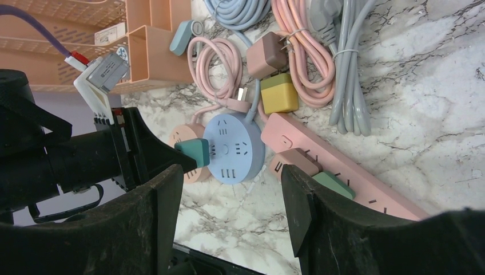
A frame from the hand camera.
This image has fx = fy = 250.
Input: Suppose the right side of the image were blacked out. Would the square teal plug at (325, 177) be hidden?
Output: Yes
Input: If someone wants to set a spoon beside the square teal plug on the same side as the gripper, which side, right or left, in the camera's view should they use?
Output: Left
